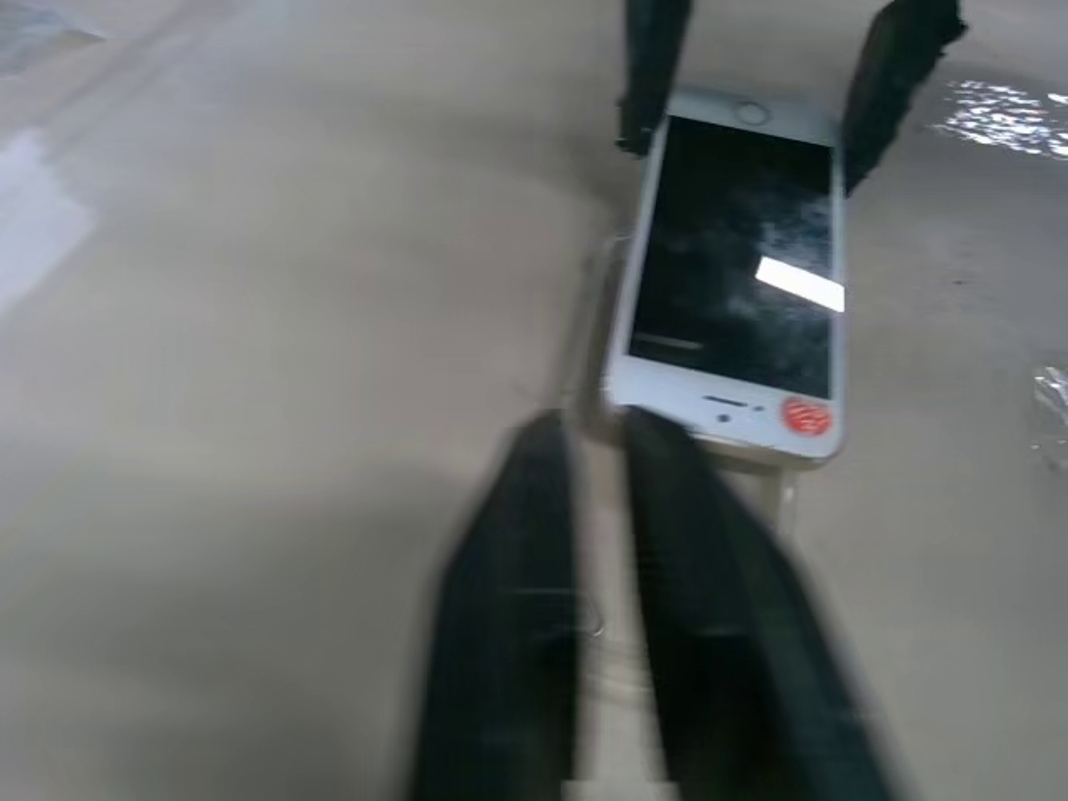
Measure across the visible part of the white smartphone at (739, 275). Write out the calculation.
Physical span: about 5.6 cm
Edges: (627, 257), (843, 293)
Span in pixels = sqrt((843 - 627)^2 + (293 - 257)^2) = 219 px
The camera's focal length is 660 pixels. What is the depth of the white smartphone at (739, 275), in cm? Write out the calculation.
Distance from the camera = focal length * physical span / span in pixels = 660 * 5.6 / 219 = 16.9 cm
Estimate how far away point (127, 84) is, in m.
0.241
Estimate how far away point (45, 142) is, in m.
0.220
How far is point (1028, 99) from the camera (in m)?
0.252
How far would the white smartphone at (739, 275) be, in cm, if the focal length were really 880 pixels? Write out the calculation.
Distance from the camera = focal length * physical span / span in pixels = 880 * 5.6 / 219 = 22.5 cm
